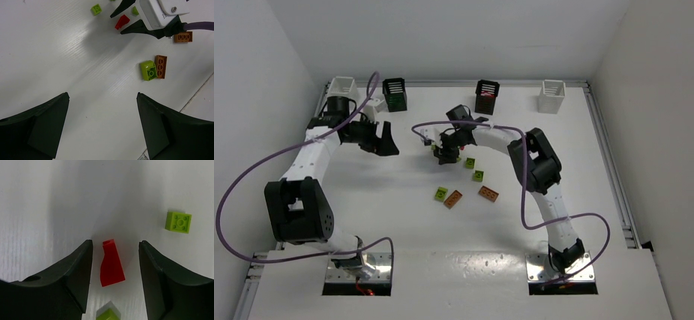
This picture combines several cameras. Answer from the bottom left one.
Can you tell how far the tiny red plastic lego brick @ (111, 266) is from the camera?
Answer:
Roughly 144 mm
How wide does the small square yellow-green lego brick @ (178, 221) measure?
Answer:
Roughly 19 mm
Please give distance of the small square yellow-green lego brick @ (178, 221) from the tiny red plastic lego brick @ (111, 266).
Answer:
Roughly 65 mm
